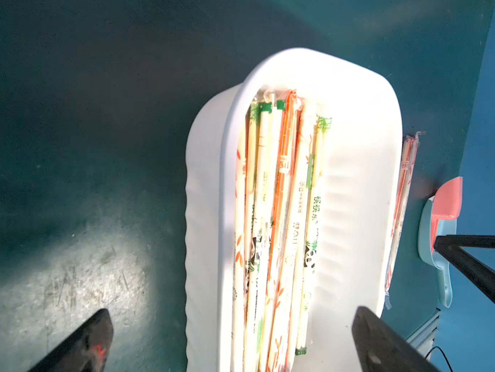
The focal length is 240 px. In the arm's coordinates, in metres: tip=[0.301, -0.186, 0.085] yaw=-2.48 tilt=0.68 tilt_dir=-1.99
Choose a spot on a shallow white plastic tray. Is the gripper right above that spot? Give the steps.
Shallow white plastic tray: pixel (360, 174)
Spot straight below the gripper: (221, 290)
Error right in the image ~ 0.148 m
Error up in the image ~ 0.026 m
Image right, in the arm's axes = (cos(yaw), sin(yaw)) = (cos(-2.48), sin(-2.48)) = (-0.789, -0.614)
Image up, in the arm's axes = (-sin(yaw), cos(yaw)) = (0.614, -0.789)
Move = error right * image right + error up * image up = 0.148 * (-0.789, -0.614) + 0.026 * (0.614, -0.789) = (-0.101, -0.111) m
Target = tip + move = (0.301, -0.186) + (-0.101, -0.111) = (0.200, -0.297) m
Distance to move = sqrt((-0.101)**2 + (-0.111)**2) = 0.150 m
Lined up (within 0.02 m)? 0.150 >= 0.02, so no
